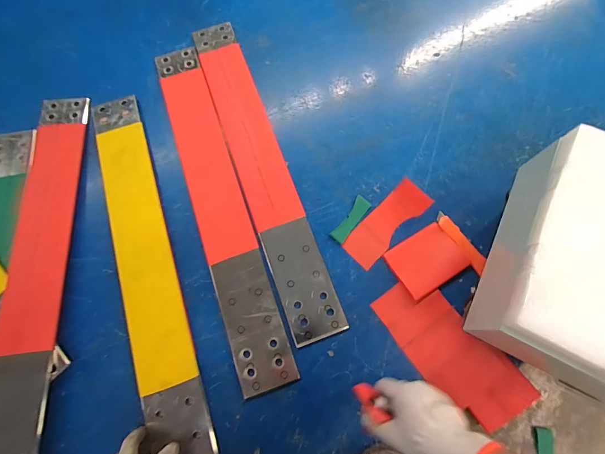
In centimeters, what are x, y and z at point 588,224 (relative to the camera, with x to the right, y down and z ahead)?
(35.8, -0.4, 42.4)

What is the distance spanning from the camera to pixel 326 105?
70.9cm

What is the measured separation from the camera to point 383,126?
0.689 m

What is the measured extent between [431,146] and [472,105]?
0.464 ft

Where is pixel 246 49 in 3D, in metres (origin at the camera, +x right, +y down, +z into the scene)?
(-0.129, -0.409, 0.732)

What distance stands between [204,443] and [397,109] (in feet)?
2.344

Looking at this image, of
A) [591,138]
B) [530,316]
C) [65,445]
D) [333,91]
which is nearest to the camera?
[530,316]

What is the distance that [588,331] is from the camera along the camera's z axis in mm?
382

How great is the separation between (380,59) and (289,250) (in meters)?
0.482

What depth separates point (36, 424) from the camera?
532 millimetres

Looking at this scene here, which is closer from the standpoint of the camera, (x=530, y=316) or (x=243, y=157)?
(x=530, y=316)

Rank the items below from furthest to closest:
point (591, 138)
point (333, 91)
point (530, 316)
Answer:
point (333, 91) → point (591, 138) → point (530, 316)

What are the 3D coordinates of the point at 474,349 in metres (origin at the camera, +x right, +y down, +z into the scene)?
(0.285, 0.202, 0.570)

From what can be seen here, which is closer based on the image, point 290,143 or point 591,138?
point 591,138

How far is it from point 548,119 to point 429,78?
259 mm

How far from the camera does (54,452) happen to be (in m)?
0.548

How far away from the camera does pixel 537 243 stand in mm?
412

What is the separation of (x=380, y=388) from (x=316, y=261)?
230mm

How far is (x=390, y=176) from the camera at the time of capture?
2.173 ft

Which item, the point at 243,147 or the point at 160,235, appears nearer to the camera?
the point at 160,235

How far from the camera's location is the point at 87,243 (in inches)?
24.13

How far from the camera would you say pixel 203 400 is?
0.554m

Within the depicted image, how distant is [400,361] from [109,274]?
21.24 inches
